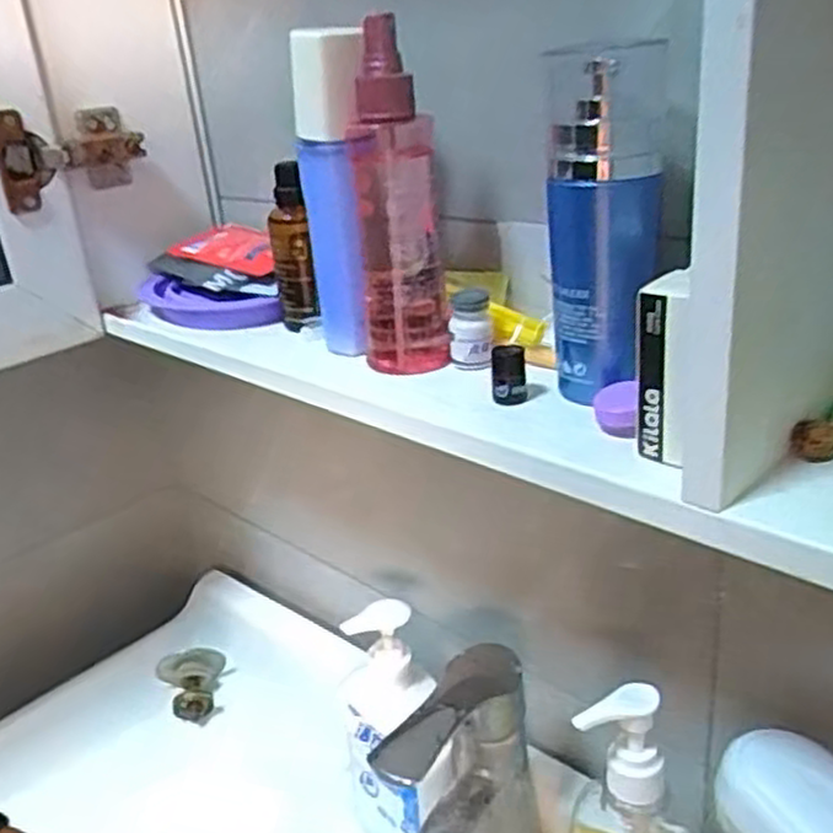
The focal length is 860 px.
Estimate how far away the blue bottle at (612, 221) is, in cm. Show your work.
Edges: (590, 44), (590, 406)
True span ≈ 15.3 cm
Apparent span = 406 - 44 = 362 px
Distance = focal length · true span / apparent span = 860 · 15.3 / 362 = 36.3 cm
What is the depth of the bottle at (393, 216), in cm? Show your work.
Edges: (381, 13), (409, 375)
True span ≈ 17.4 cm
Apparent span = √((409 - 381)² + (375 - 13)²) = 363 px
Distance = focal length · true span / apparent span = 860 · 17.4 / 363 = 41.2 cm
